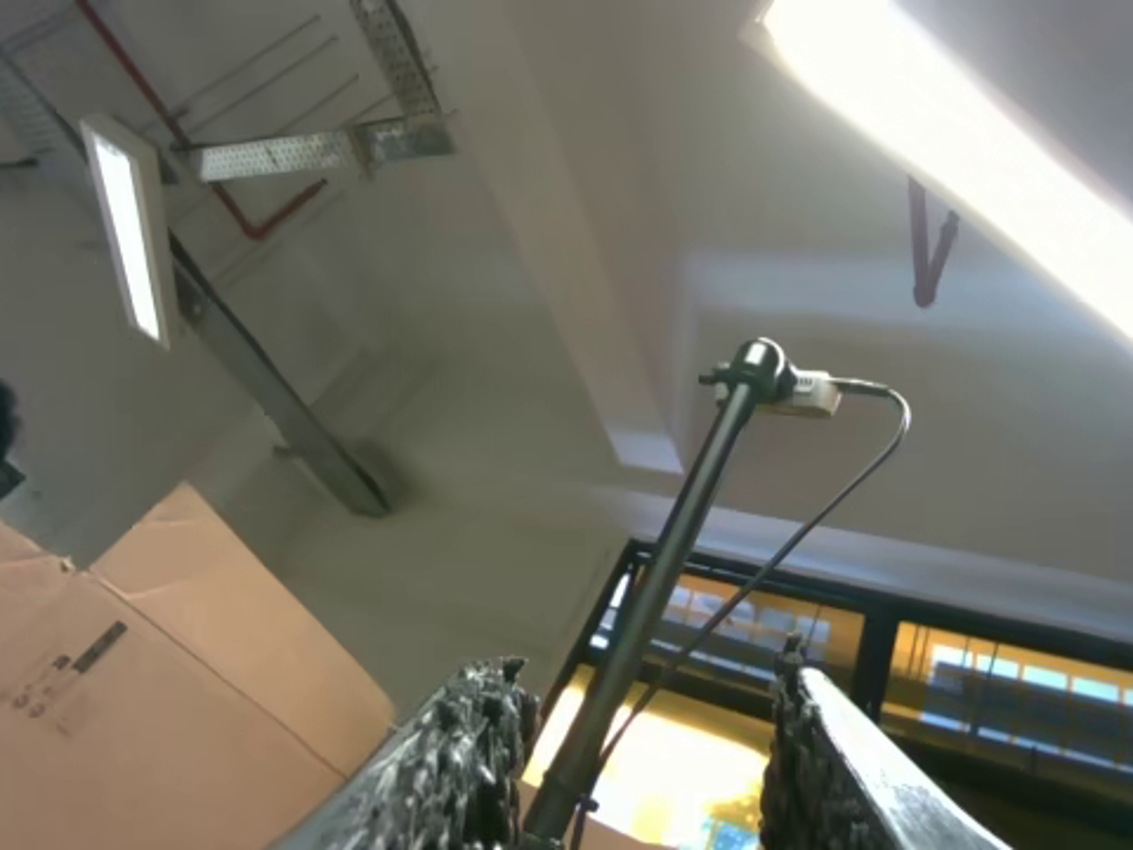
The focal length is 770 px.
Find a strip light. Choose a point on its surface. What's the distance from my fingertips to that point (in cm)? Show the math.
Where the fingertips would meet: at (652, 702), depth: about 9.5 cm
Strip light: at (853, 46), depth: about 128.1 cm
Ahead = object depth - fingertip depth = 128.1 - 9.5 = 118.6 cm
Right of the fingertips: about 33.5 cm
Down from the fingertips: about -66.6 cm
Total distance = sqrt(ahead^2 + right^2 + down^2) = sqrt(118.6^2 + 33.5^2 + (-66.6)^2) = 140.1 cm
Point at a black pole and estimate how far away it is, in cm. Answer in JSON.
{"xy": [574, 766], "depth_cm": 34.0}
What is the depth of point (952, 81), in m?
1.26
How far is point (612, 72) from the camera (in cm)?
234.3
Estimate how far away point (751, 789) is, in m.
3.02
